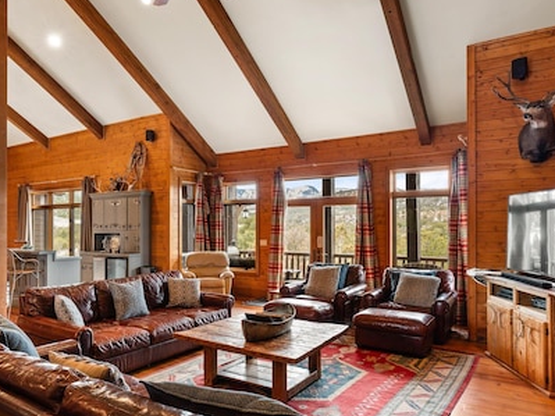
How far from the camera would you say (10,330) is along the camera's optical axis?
2321mm

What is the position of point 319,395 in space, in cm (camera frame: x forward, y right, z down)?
(343, 33, 152)

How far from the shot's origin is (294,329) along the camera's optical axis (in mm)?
3771

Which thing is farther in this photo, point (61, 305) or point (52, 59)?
point (52, 59)

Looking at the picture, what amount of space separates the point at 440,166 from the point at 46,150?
8.42 meters

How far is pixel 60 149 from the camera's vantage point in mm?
9325

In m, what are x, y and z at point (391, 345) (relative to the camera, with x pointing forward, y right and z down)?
(4.69, 1.20, 1.49)

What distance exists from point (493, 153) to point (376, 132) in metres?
2.03

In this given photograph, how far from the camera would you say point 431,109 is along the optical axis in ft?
20.9

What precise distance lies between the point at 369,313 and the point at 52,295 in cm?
335

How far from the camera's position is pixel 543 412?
338 centimetres

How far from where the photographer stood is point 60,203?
9712mm

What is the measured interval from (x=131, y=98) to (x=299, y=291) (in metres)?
4.59

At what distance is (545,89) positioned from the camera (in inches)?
200

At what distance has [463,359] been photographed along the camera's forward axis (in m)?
4.62

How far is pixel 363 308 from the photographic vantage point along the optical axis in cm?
541

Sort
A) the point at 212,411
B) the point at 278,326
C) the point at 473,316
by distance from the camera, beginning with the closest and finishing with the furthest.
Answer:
the point at 212,411 → the point at 278,326 → the point at 473,316

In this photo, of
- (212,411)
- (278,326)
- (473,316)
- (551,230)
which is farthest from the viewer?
(473,316)

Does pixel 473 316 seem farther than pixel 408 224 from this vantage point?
No

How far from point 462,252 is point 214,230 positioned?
4217 mm

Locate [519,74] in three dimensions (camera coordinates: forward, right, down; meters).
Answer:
(5.12, 2.58, -1.43)

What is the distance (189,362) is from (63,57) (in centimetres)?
573
